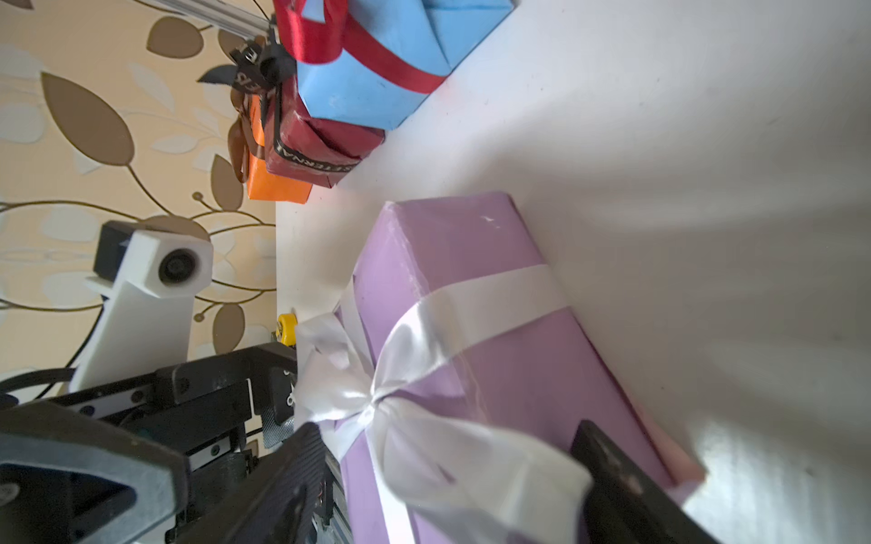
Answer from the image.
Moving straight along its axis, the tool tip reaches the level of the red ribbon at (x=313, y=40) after 5 inches.
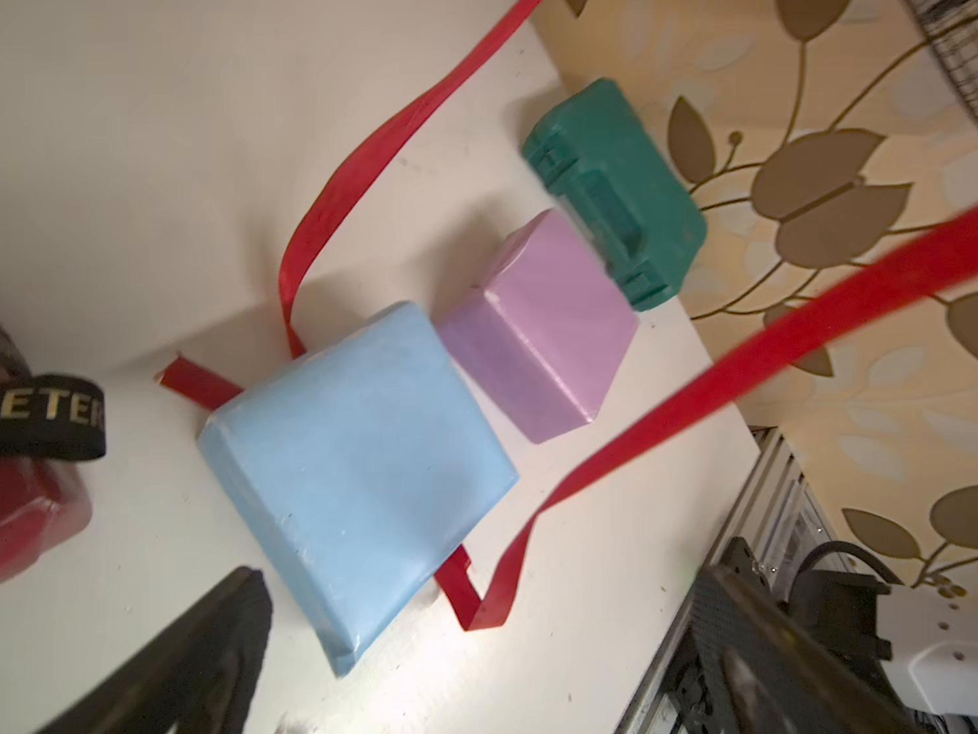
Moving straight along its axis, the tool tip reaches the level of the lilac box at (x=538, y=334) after 9 inches.
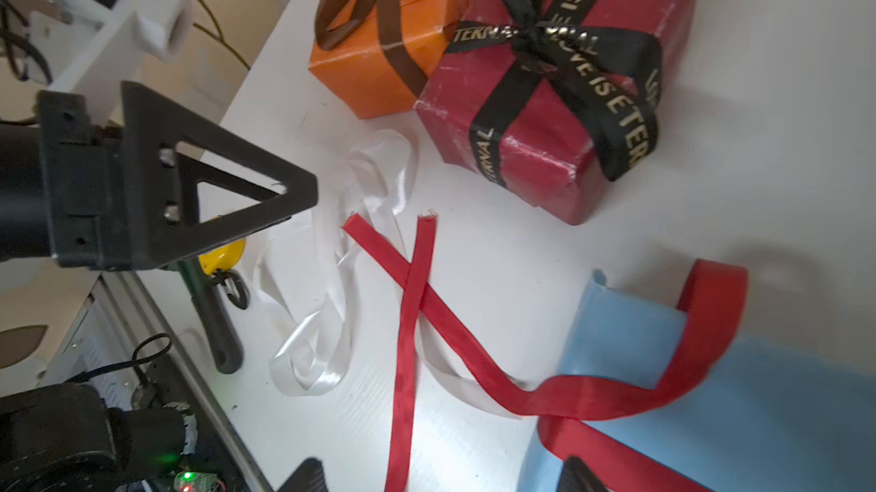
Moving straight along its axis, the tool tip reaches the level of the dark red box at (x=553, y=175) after 6 inches.
